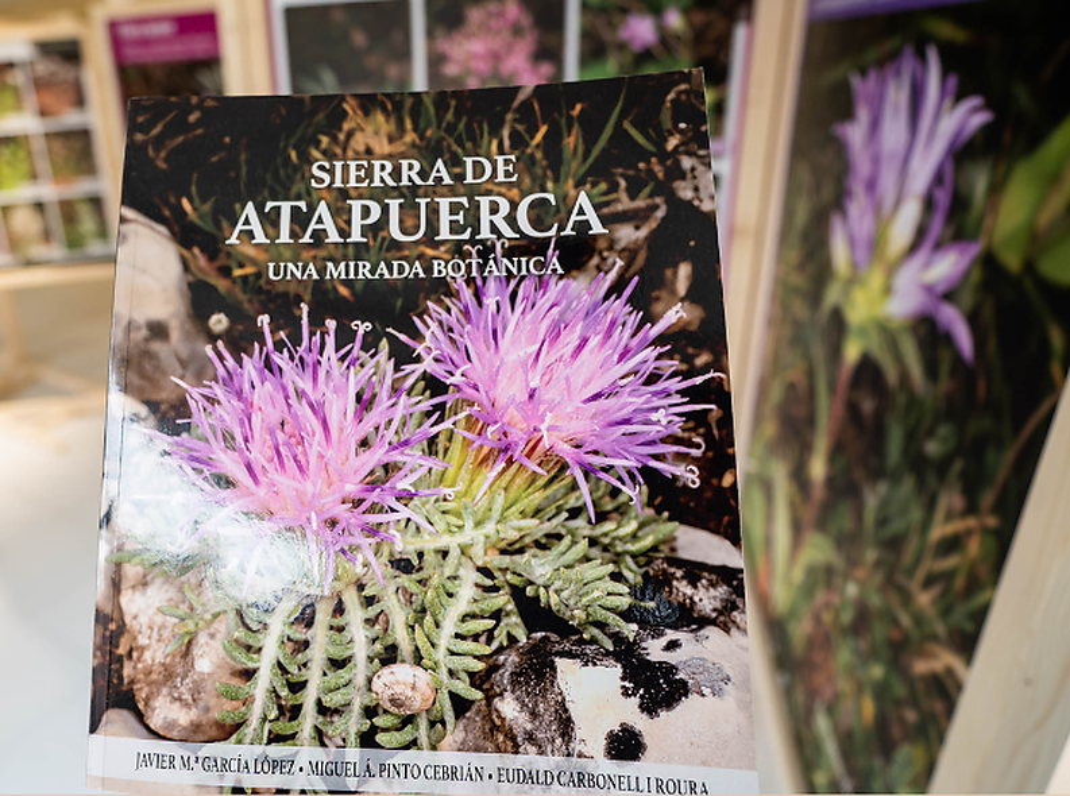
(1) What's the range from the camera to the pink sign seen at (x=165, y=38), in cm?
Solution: 168.3 cm
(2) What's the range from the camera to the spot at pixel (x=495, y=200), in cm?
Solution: 57.8 cm
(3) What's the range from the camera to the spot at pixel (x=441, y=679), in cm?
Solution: 53.3 cm
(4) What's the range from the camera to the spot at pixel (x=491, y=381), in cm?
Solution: 55.4 cm
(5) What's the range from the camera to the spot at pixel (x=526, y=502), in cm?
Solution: 55.4 cm
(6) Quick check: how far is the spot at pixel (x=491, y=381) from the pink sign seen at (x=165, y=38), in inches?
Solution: 60.7 in
